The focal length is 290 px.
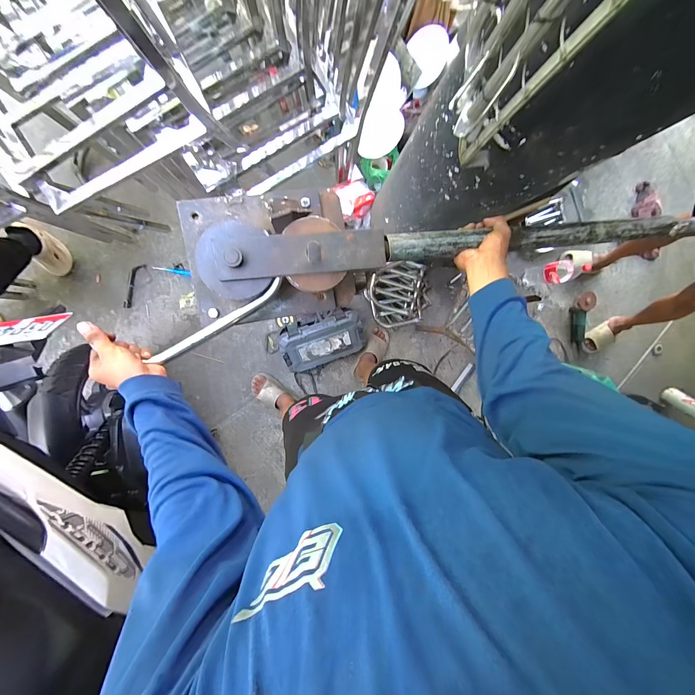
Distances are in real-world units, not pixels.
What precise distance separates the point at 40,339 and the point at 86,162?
94.8 centimetres

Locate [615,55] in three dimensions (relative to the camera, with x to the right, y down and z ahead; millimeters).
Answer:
(350, -381, 383)

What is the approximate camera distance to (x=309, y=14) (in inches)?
28.37

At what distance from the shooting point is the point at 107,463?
88.7 cm

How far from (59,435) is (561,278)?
1999 mm

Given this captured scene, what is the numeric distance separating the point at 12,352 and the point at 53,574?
21.65 inches

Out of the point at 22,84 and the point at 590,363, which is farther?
the point at 590,363

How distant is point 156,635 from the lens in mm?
232

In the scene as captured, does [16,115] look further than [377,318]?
No

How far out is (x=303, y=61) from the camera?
2.654 ft

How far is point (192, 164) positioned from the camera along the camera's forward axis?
844mm

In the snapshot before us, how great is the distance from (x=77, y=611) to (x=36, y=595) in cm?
11.2

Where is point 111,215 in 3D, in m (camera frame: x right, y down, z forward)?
(-0.967, -0.539, 1.199)

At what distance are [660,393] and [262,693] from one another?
7.997ft

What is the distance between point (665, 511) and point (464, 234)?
1.550 ft

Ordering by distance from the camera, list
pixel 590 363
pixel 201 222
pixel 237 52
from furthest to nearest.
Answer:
pixel 590 363 > pixel 237 52 > pixel 201 222

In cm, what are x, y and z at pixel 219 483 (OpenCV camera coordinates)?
(-17.8, 18.8, 40.7)

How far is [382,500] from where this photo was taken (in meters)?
0.251

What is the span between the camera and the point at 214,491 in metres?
0.399

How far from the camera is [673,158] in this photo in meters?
1.620

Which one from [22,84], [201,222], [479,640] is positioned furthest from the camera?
[22,84]

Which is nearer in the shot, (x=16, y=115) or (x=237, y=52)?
(x=16, y=115)

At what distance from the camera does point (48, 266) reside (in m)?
1.201
